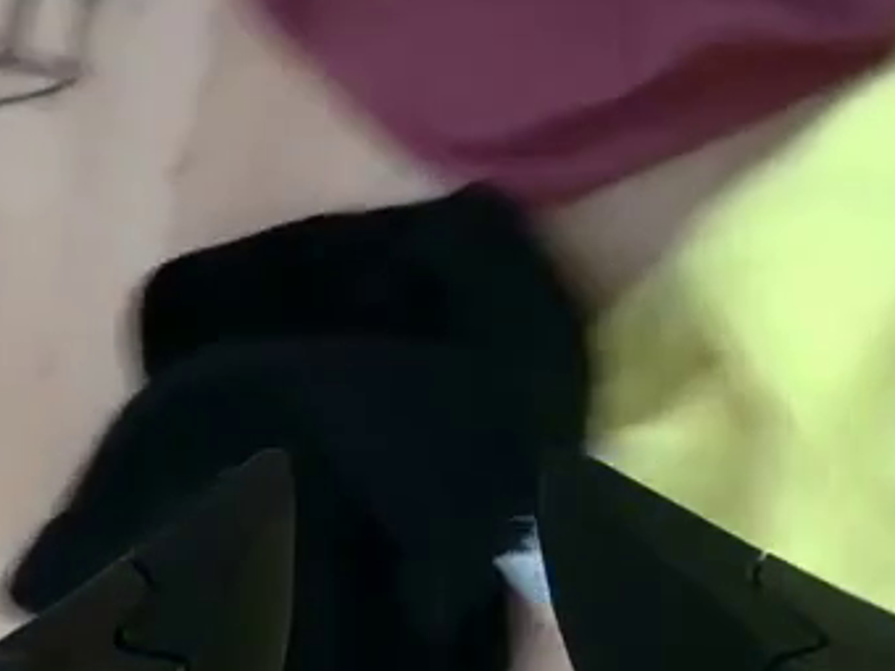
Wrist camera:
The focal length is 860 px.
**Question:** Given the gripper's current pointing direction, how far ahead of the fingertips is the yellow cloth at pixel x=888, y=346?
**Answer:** 4.1 centimeters

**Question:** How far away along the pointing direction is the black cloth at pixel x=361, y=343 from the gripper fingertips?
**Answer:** 10.3 centimeters

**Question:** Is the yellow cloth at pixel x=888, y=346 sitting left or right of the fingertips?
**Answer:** right

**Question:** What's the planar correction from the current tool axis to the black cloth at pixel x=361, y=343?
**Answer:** left by 0.3 centimeters and down by 2.1 centimeters

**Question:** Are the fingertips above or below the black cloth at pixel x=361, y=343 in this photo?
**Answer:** below

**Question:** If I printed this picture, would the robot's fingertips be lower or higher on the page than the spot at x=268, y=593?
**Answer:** higher

